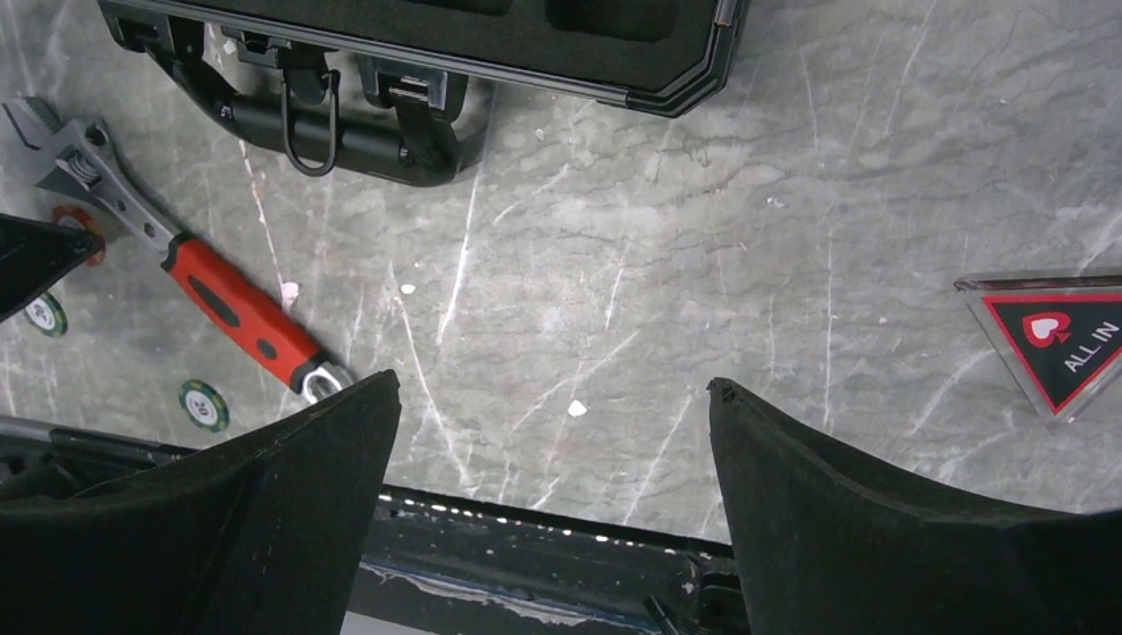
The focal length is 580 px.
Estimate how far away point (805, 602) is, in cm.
8.6
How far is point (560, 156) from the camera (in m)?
0.245
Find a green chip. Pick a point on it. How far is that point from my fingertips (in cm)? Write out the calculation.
Where the fingertips would meet: at (549, 387), depth ≈ 14.9 cm
Green chip: at (204, 406), depth ≈ 38.9 cm
Ahead = object depth - fingertip depth = 38.9 - 14.9 = 24.0 cm
Right of the fingertips ≈ -24.5 cm
Down from the fingertips ≈ 4.4 cm
Total distance = √(ahead² + right² + down²) = √(24.0² + (-24.5)² + 4.4²) = 34.6 cm
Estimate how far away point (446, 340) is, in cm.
30.2
